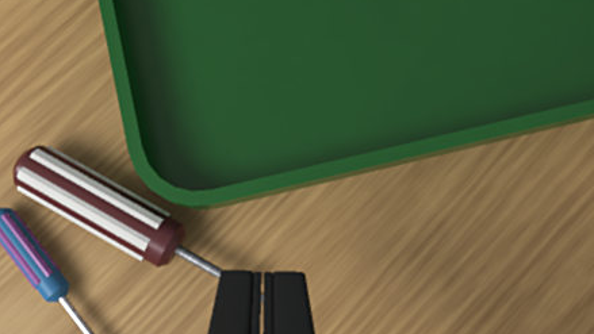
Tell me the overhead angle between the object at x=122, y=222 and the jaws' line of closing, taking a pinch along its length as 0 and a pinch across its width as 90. 27 degrees
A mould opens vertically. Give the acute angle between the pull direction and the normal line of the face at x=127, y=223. 8 degrees
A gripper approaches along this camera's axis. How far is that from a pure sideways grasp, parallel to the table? 80 degrees
